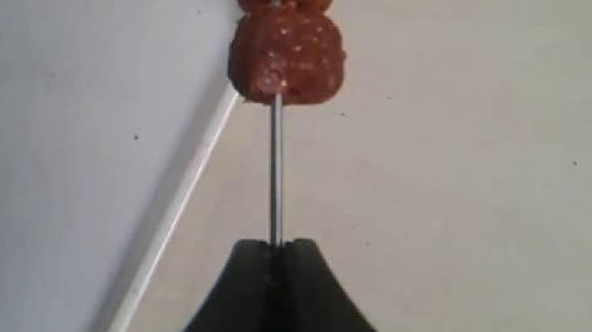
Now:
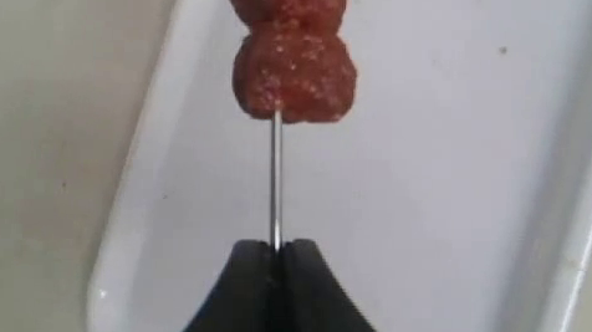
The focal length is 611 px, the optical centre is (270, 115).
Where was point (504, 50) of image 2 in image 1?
[135, 140]
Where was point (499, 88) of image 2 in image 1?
[125, 167]
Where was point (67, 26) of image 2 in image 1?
out of view
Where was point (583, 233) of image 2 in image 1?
[143, 273]
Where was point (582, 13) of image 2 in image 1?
[182, 127]
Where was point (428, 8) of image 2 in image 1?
[96, 98]
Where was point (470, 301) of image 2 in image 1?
[74, 312]
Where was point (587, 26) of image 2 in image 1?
[182, 137]
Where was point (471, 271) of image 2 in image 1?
[80, 291]
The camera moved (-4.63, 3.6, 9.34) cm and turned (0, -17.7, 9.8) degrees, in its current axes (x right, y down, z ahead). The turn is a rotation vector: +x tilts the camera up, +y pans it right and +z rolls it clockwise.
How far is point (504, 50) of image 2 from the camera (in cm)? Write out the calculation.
Same point in image 1: (135, 140)
Lens distortion: small
Corrected for the turn = (135, 140) rotated by (0, 17.7, -9.8) degrees = (331, 146)
Disparity in x = 331 − 504 = -173 px
Pixels from centre = 331 − 270 = 61 px
Depth = (focal length × move right − pixels from centre × move ahead) / disparity = (611 × (-4.63) − 61 × 9.34) / (-173) = (-2828.93 − 569.74) / (-173) = -3398.67 / (-173) = 19.6 cm
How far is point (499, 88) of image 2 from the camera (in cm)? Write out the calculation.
Same point in image 1: (125, 167)
Lens distortion: small
Corrected for the turn = (125, 167) rotated by (0, 17.7, -9.8) degrees = (326, 173)
Disparity in x = 326 − 499 = -173 px
Pixels from centre = 326 − 270 = 56 px
Depth = (focal length × move right − pixels from centre × move ahead) / disparity = (611 × (-4.63) − 56 × 9.34) / (-173) = (-2828.93 − 523.04) / (-173) = -3351.97 / (-173) = 19.4 cm
